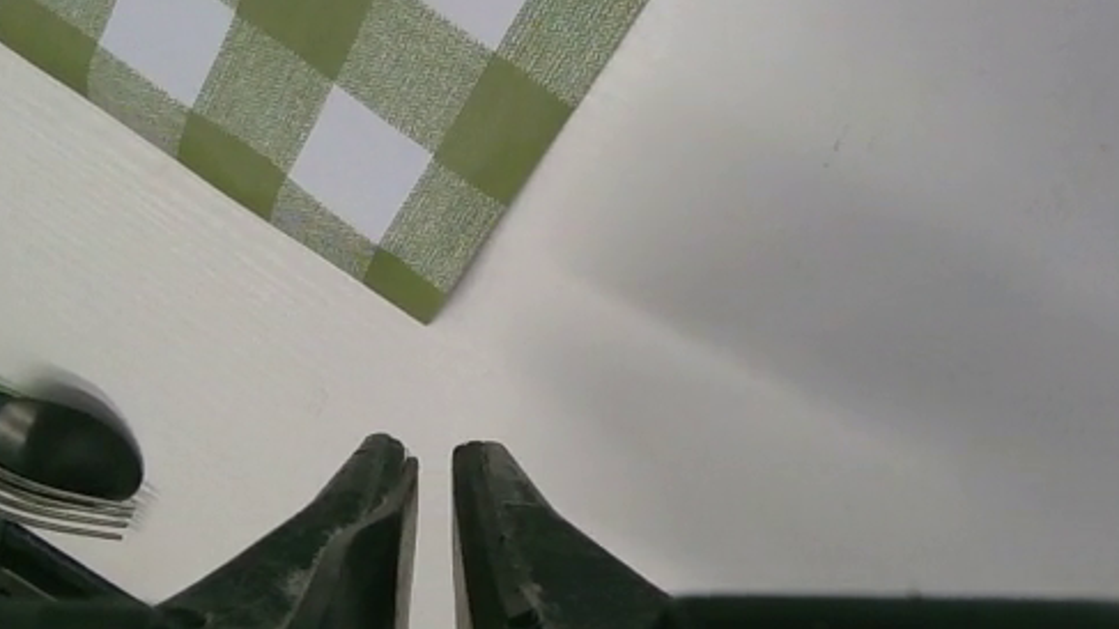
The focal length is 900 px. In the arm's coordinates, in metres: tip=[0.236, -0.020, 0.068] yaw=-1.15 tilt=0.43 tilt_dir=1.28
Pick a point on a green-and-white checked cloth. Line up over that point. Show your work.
Green-and-white checked cloth: pixel (352, 1)
Going straight down, the gripper lands at: (522, 285)
Offset right in the image ≈ -0.037 m
Offset up in the image ≈ 0.057 m
Image right, in the arm's axes = (cos(yaw), sin(yaw)) = (cos(-1.15), sin(-1.15)) = (0.408, -0.913)
Image up, in the arm's axes = (-sin(yaw), cos(yaw)) = (0.913, 0.408)
Move = offset right × image right + offset up × image up = -0.037 × (0.408, -0.913) + 0.057 × (0.913, 0.408) = (0.037, 0.057) m
Goal = tip + move = (0.236, -0.020) + (0.037, 0.057) = (0.273, 0.037) m
Length of the move = √(0.037² + 0.057²) = 0.068 m
Lined up before moving (within 0.02 m)? 0.068 ≥ 0.02, so no
